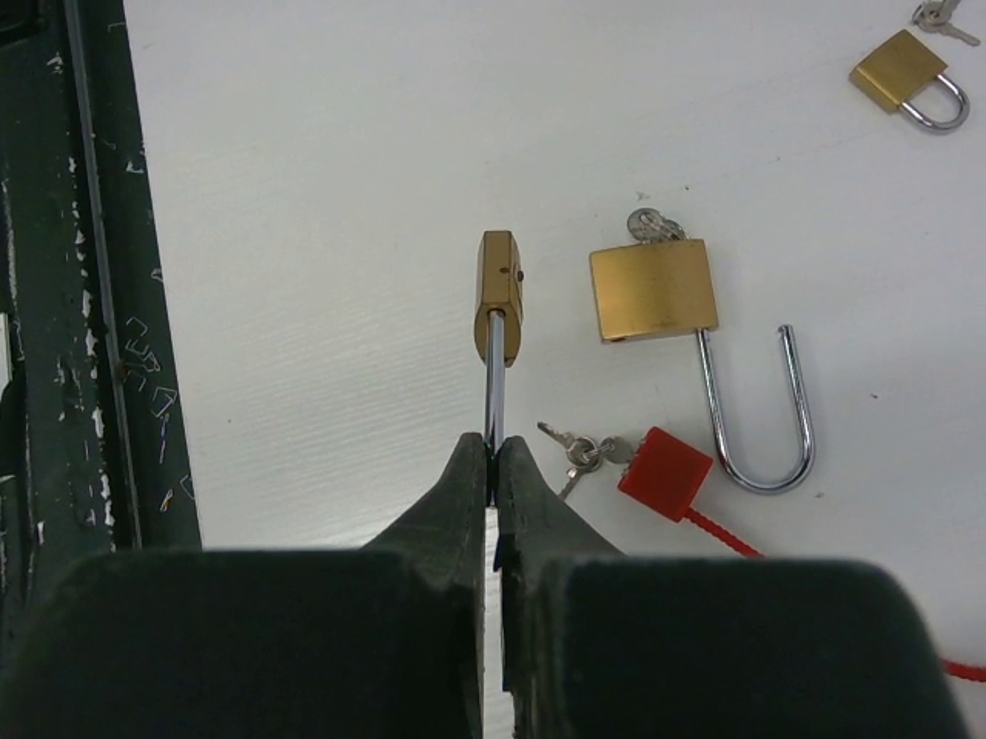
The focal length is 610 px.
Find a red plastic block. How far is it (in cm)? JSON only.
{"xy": [666, 476], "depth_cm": 26.8}
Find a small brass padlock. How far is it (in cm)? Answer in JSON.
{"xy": [902, 68], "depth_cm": 31.2}
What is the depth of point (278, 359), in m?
0.318
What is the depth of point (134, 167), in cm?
37.5
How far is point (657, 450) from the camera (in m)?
0.271
